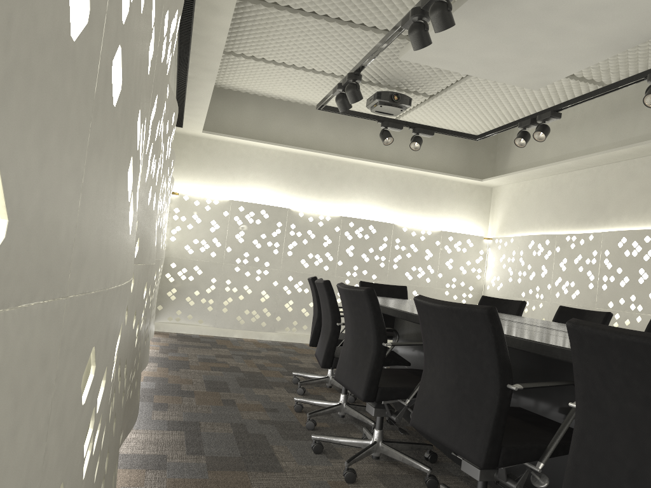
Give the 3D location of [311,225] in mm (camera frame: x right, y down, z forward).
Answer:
(-152, -192, 5979)

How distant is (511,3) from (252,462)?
2.36 meters

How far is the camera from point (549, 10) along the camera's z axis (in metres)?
2.68

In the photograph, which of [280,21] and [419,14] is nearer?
[419,14]

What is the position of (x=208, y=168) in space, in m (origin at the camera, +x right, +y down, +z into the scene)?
(-1.21, -0.78, 5.83)

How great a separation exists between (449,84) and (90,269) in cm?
470

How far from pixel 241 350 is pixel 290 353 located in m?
0.47

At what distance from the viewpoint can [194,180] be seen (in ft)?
19.0

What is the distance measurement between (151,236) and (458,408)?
1.04 metres

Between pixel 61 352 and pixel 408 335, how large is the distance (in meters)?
3.12

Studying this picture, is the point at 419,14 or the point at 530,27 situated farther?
the point at 530,27

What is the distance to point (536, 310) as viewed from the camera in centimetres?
554

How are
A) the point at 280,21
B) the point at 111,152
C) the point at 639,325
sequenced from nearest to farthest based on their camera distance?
1. the point at 111,152
2. the point at 280,21
3. the point at 639,325

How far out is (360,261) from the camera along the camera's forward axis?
6.12m

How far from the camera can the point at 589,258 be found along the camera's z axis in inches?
194

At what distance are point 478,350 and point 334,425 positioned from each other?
1.54m

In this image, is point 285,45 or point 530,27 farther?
point 285,45

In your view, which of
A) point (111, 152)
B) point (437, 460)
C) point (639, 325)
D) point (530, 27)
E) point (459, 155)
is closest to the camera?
point (111, 152)

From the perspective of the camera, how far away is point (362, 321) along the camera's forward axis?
2.30 metres

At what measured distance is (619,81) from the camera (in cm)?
329

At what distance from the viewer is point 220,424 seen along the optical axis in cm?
273

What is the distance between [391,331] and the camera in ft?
14.9

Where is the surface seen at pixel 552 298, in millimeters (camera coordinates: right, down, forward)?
(2141, 512, 5312)
